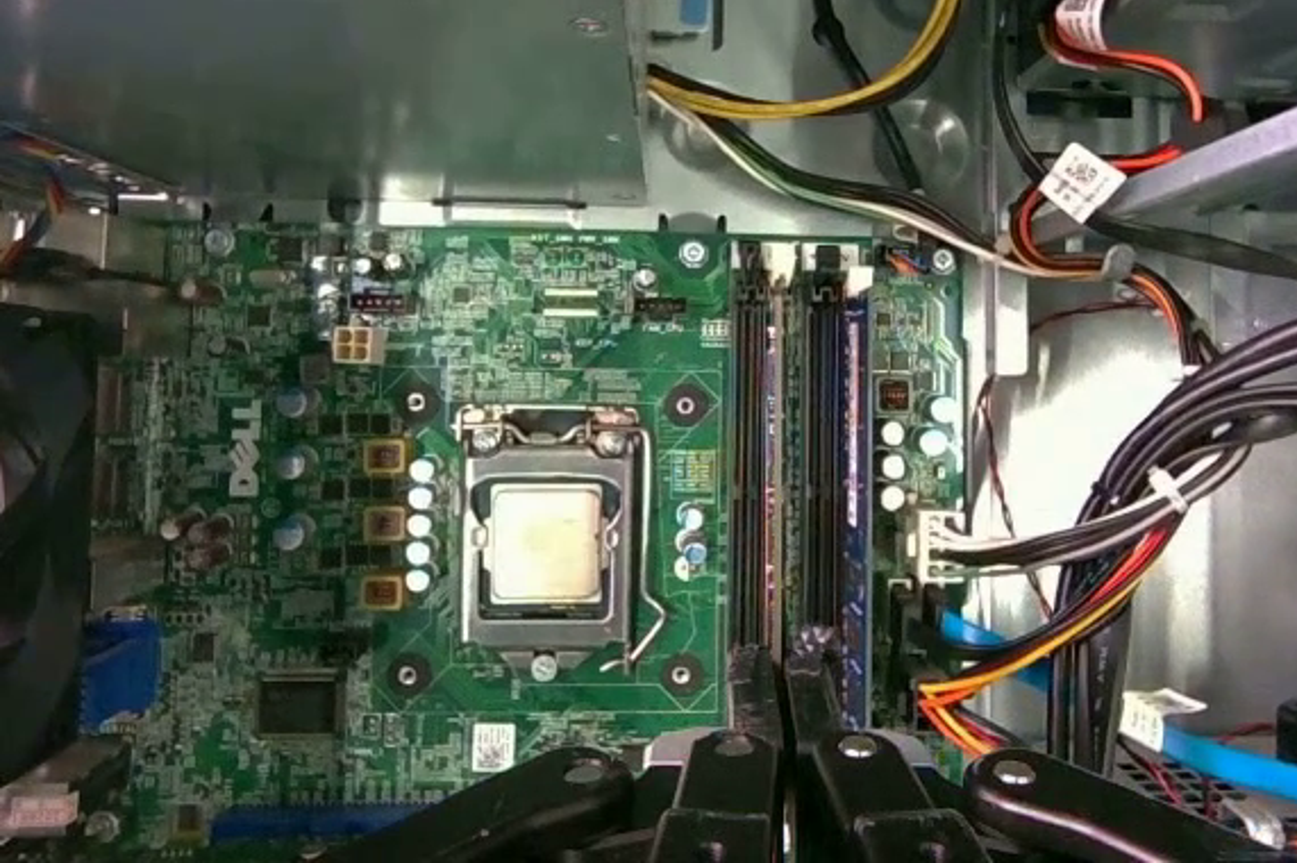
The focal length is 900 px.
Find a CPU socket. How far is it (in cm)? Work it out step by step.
Pixel: (553, 471)
Edge pixels: (553, 407), (553, 652)
Apparent size = 652 - 407 = 245 px
Actual size: about 6.7 cm
Distance = focal length * actual size / apparent size = 900 * 6.7 / 245 = 24.6 cm
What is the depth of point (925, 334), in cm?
26.1
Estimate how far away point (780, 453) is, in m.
0.25
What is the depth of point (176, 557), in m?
0.24
